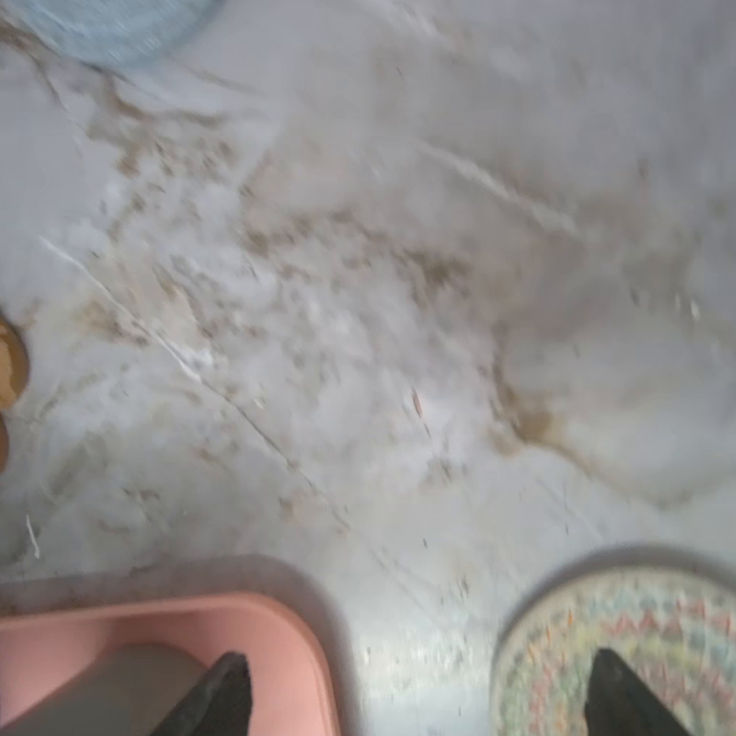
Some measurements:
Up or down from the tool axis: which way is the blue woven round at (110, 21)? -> Up
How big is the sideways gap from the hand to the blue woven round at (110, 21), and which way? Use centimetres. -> Left by 11.6 cm
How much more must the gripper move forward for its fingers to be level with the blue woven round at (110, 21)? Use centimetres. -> 15.5 cm
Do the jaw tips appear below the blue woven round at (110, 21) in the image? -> Yes
